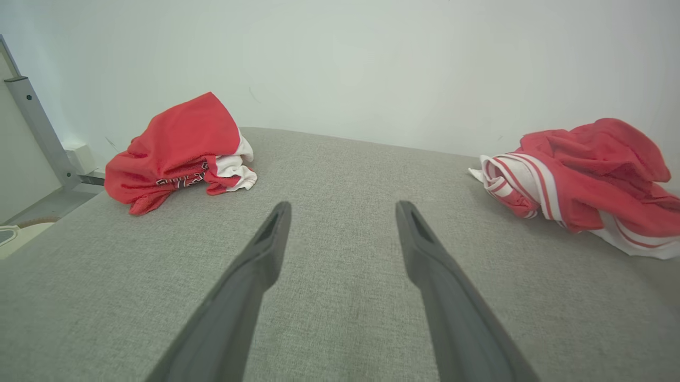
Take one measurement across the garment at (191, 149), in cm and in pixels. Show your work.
Real span: about 15.0 cm
Endpoints: (105, 170), (243, 137)
Apparent span = sqrt((243 - 105)^2 + (170 - 137)^2) = 142 px
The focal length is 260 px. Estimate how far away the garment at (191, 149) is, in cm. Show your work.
Depth = focal length * real span / apparent span = 260 * 15.0 / 142 = 27.5 cm
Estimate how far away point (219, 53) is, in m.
0.559
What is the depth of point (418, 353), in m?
0.167
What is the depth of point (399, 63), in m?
0.521
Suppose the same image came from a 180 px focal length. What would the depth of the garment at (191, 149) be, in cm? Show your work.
Depth = focal length * real span / apparent span = 180 * 15.0 / 142 = 19.0 cm
